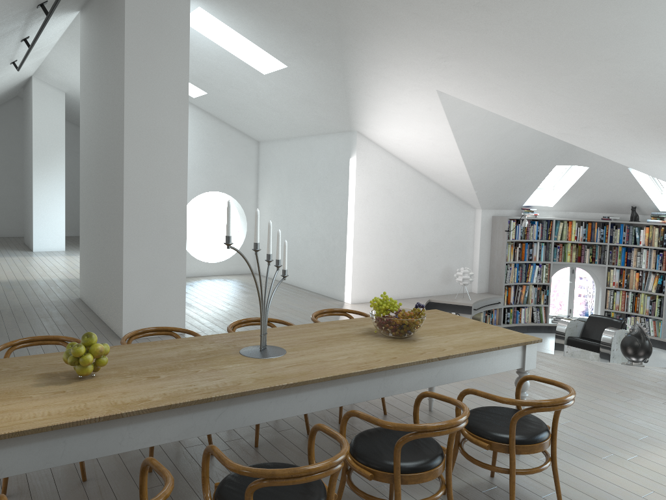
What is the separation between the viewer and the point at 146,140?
6301 mm

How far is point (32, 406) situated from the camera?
2370 mm

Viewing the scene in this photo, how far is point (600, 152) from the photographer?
6.28 meters

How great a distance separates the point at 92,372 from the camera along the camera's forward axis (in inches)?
111

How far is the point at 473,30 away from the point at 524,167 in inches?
170

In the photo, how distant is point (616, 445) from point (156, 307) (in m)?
4.73

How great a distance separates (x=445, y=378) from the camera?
3.39m

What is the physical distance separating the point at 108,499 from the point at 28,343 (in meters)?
1.15

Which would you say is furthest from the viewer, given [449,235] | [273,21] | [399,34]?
[449,235]

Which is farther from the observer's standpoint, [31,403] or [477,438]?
[477,438]

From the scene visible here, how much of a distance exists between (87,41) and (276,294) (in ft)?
15.1

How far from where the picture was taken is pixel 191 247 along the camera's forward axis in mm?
16050

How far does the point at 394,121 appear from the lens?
7.69 meters

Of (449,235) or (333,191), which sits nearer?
(333,191)

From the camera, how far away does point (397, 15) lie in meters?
5.24

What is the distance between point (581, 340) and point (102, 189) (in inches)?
265

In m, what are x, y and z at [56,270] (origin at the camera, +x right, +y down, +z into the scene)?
(-5.30, 0.73, 11.07)

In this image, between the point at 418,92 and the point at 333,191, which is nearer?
the point at 418,92

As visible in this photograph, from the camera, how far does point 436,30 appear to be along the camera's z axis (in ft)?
17.2

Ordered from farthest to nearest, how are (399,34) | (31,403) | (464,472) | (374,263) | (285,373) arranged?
(374,263) > (399,34) > (464,472) > (285,373) > (31,403)

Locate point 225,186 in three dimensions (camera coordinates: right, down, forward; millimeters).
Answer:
(-2071, -887, 11093)

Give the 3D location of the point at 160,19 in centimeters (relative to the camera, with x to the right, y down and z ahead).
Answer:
(-188, -231, 628)

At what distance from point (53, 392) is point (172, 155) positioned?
428 cm
